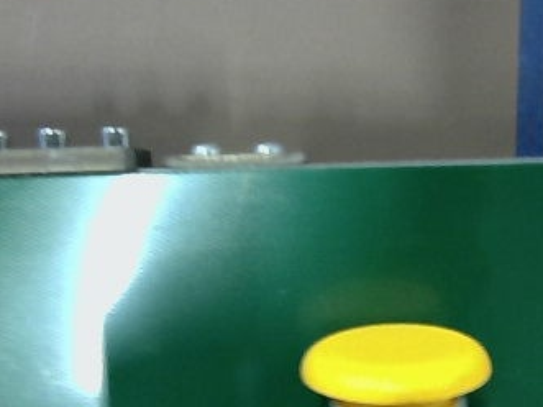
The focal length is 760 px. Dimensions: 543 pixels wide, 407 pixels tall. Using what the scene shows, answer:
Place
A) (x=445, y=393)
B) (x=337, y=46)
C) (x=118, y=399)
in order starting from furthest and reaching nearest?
(x=337, y=46), (x=118, y=399), (x=445, y=393)

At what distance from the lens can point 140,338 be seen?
17.8 cm

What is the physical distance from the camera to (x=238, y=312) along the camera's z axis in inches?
6.99

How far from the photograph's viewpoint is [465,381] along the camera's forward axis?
16.1 centimetres

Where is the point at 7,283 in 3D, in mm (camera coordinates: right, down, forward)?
(-61, 19, 177)

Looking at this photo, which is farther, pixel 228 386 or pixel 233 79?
pixel 233 79

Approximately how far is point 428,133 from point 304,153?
4.0 cm

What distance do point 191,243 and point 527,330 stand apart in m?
0.082

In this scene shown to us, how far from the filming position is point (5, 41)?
0.242m

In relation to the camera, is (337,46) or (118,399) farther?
(337,46)

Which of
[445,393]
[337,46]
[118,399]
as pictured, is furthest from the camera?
[337,46]

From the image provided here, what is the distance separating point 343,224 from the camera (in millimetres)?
175

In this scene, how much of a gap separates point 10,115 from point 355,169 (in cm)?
12.4

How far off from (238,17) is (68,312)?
110 mm

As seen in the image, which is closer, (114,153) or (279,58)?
(114,153)

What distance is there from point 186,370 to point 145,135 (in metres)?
0.090

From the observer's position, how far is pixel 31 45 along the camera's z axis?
242 millimetres

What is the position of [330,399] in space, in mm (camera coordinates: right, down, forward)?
(14, 45, 172)

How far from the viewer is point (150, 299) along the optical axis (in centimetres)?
17.7

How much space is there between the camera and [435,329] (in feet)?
0.574

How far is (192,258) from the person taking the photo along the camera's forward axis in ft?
0.579

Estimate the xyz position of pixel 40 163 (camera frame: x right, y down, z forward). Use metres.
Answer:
(-0.052, -0.009, 0.174)

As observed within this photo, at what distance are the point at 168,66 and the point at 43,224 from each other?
83mm
